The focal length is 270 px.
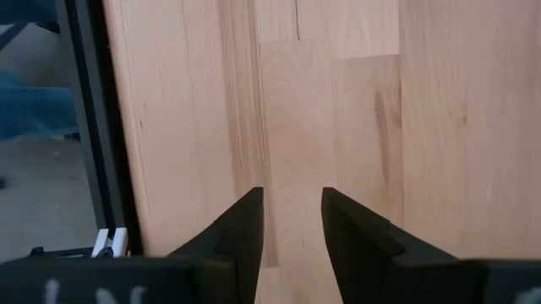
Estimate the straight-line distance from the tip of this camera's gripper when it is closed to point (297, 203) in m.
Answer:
0.09

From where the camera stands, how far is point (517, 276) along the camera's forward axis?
0.04 meters

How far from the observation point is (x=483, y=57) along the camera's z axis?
0.621 feet

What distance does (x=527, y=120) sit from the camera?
19.7 centimetres

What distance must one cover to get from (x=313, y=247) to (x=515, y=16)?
214mm

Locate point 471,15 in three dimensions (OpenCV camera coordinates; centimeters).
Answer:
(13.7, -9.3, 18.5)

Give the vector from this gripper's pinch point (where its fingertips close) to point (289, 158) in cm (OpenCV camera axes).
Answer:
(0.3, -1.5, 8.7)

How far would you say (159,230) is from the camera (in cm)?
20.1

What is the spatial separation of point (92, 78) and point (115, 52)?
2.4 cm

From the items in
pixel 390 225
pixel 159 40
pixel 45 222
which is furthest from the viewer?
pixel 45 222

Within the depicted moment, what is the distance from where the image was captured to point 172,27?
18.1 centimetres

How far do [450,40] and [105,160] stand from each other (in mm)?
255

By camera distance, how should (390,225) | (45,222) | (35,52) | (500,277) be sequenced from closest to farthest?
(500,277), (390,225), (35,52), (45,222)

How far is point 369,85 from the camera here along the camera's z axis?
0.623 feet

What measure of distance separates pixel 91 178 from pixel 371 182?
7.96 inches

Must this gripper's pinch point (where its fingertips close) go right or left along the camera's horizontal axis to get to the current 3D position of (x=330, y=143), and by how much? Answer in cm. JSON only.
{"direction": "right", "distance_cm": 3.2}

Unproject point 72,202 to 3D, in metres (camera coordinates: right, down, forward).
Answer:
(-0.528, 0.132, 0.725)

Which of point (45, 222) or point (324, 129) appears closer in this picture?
point (324, 129)

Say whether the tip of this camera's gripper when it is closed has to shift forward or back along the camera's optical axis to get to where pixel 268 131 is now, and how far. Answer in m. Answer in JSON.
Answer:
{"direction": "forward", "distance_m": 0.084}

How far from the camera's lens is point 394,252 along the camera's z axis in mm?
61

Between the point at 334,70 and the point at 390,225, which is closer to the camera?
the point at 390,225

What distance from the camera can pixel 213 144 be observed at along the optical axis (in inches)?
7.60

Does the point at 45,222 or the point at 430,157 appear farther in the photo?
the point at 45,222

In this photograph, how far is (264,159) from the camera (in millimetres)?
196

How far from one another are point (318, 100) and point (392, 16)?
2.93 inches

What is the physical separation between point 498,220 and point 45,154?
2.969 ft

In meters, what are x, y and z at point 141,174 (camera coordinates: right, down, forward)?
(-0.092, 0.015, 0.196)
